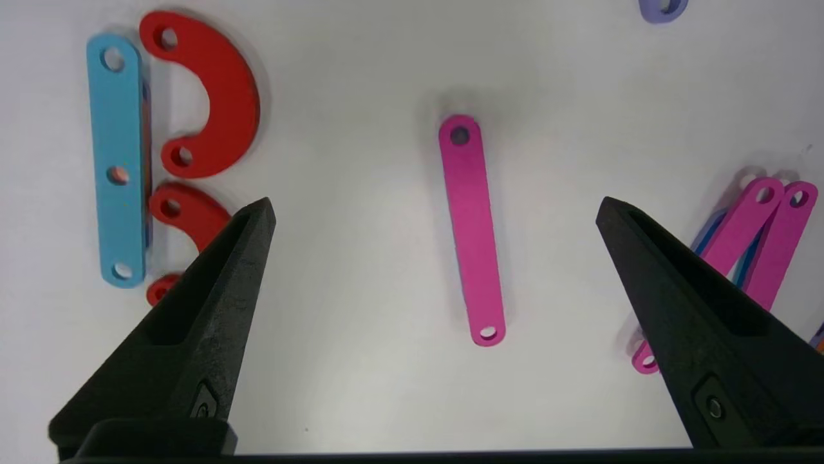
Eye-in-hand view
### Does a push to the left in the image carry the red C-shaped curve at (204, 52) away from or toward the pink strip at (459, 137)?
away from

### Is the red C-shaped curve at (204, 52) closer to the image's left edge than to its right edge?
yes

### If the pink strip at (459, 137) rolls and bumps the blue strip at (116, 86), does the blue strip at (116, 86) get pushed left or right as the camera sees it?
left

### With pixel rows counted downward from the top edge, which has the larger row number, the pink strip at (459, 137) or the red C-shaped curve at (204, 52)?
the pink strip

